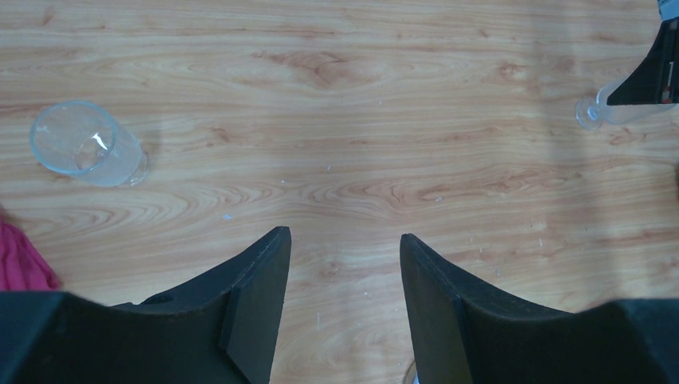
distance from fingertips to the pink cloth seen at (x=26, y=275):
15.8 inches
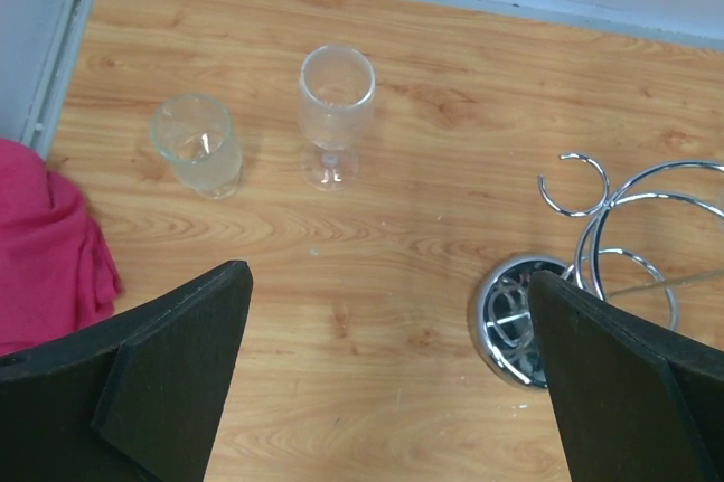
distance from fingertips to the pink cloth seen at (x=13, y=281):
16.8 inches
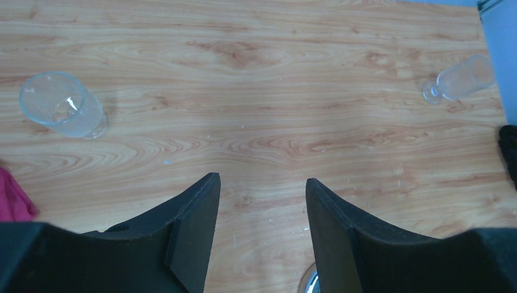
distance from fingertips to the pink cloth seen at (x=18, y=210):
16.0 inches
